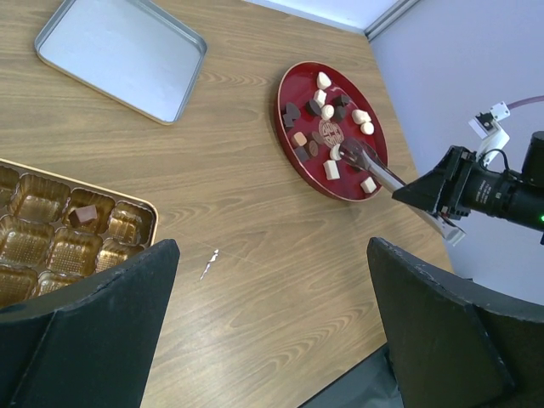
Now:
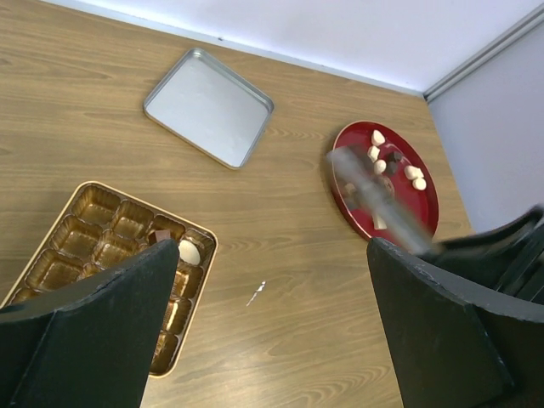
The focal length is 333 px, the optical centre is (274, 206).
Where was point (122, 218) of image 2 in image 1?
[28, 196]
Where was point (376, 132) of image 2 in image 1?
[321, 74]
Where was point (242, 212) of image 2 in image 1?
[183, 175]
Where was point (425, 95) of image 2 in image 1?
[366, 33]
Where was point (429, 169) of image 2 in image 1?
[376, 112]
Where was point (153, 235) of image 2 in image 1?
[73, 214]
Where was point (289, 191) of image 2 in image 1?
[234, 146]
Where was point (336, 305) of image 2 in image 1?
[295, 264]
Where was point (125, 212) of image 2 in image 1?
[30, 190]
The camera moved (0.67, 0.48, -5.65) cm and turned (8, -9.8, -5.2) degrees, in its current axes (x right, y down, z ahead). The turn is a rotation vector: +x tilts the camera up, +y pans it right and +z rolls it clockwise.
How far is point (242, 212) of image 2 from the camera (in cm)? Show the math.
Same point in image 1: (183, 175)
Lens distortion: small
With the camera's turn undone = (183, 175) rotated by (-8, 9.8, 5.2) degrees = (243, 217)
Disparity in y = 217 - 212 = 5 px, too small to triangulate
Estimated depth ≈ 53.3 cm
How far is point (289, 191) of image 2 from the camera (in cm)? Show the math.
Same point in image 1: (234, 146)
Lens distortion: small
With the camera's turn undone = (234, 146) rotated by (-8, 9.8, 5.2) degrees = (295, 193)
Disparity in x = 295 - 289 = 6 px, too small to triangulate
Estimated depth ≈ 59.3 cm
